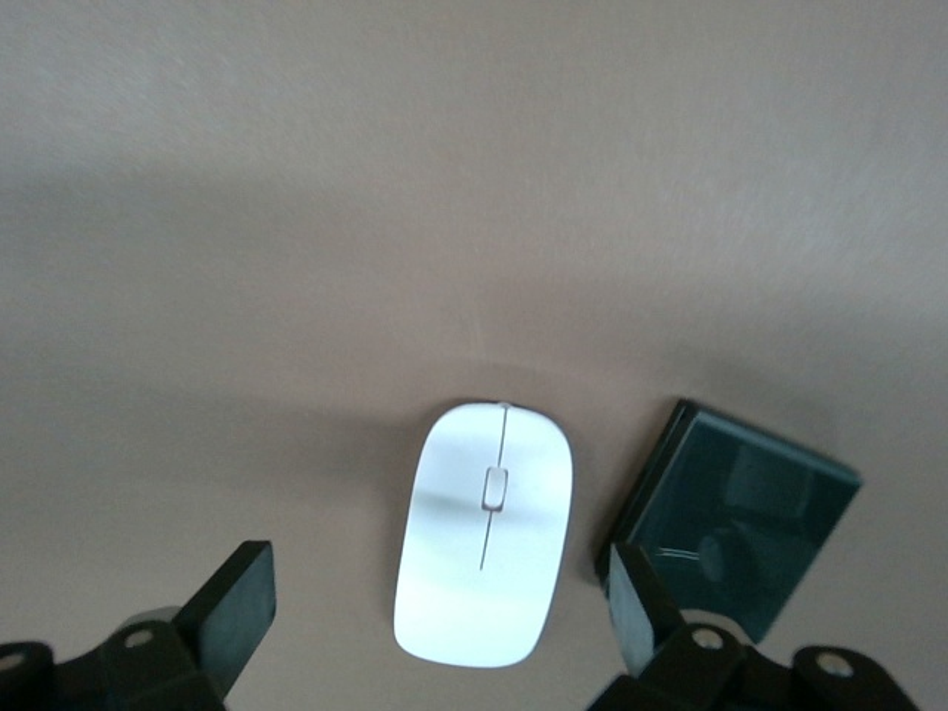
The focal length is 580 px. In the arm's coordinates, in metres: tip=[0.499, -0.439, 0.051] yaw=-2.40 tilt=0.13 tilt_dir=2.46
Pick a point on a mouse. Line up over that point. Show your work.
Mouse: at (492, 492)
Going straight down, the gripper lands at: (446, 524)
Gap right in the image ≈ 0.016 m
Gap up in the image ≈ 0.011 m
Image right, in the arm's axes = (cos(yaw), sin(yaw)) = (cos(-2.40), sin(-2.40)) = (-0.737, -0.675)
Image up, in the arm's axes = (-sin(yaw), cos(yaw)) = (0.675, -0.737)
Move = gap right × image right + gap up × image up = 0.016 × (-0.737, -0.675) + 0.011 × (0.675, -0.737) = (-0.004, -0.019) m
New position = tip + move = (0.499, -0.439) + (-0.004, -0.019) = (0.495, -0.458) m
Length of the move = √((-0.004)² + (-0.019)²) = 0.019 m
Lined up before moving (within 0.02 m)? 0.019 < 0.02, so yes
